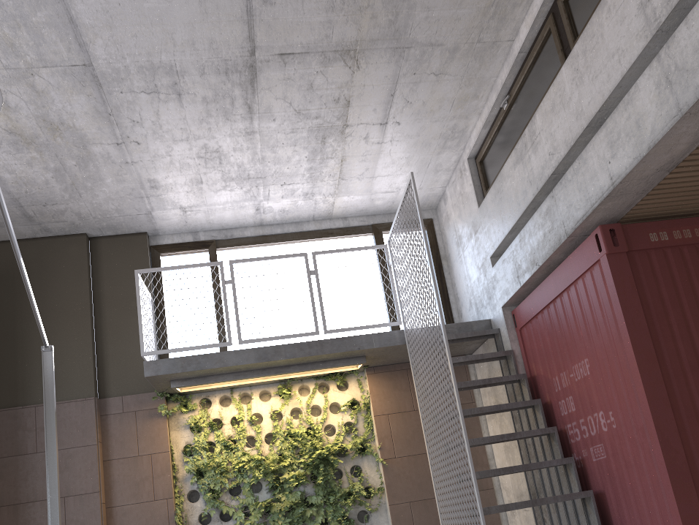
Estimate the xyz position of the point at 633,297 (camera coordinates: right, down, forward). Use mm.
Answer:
(2060, 258, 4643)

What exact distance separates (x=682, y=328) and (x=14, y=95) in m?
5.52

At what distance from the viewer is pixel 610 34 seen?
14.4ft

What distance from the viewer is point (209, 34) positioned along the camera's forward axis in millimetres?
5219

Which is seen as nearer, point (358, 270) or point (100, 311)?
point (100, 311)

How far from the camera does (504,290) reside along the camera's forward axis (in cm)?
647

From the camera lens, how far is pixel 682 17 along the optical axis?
386 centimetres

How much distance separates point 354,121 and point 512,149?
155 centimetres

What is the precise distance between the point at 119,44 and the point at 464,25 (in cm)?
274

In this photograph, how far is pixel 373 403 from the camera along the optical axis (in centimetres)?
721

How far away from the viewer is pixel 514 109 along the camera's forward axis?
20.3 feet

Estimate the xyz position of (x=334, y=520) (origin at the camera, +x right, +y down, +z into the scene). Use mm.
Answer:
(-171, 2828, 6758)

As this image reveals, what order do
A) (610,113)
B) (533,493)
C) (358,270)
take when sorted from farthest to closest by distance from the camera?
(358,270), (533,493), (610,113)

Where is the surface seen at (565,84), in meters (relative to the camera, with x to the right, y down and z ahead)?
(1.62, -1.31, 5.02)

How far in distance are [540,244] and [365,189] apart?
107 inches

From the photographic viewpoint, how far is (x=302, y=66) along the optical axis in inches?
225

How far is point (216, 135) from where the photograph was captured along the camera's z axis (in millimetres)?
6382

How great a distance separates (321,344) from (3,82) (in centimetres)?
356

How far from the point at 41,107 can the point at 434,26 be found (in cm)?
335

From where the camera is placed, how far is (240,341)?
257 inches

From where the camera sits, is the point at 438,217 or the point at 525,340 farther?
the point at 438,217

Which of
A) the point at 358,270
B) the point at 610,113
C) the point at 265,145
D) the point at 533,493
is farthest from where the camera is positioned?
the point at 358,270

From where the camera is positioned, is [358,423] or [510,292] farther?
[358,423]
